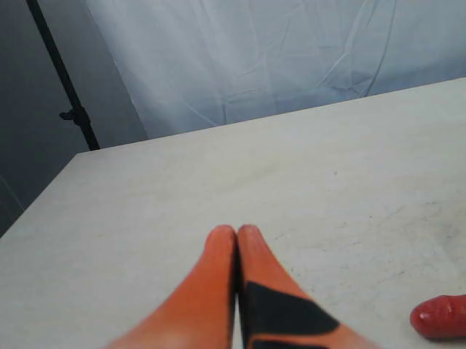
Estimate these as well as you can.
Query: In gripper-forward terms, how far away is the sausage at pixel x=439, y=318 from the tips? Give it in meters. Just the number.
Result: 0.098
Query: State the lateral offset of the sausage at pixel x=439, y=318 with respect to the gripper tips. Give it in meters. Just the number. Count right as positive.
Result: +0.144
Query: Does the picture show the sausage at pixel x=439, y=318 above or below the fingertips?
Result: below
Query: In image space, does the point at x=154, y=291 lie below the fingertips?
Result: yes
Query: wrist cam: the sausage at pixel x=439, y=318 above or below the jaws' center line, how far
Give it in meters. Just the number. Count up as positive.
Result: -0.123
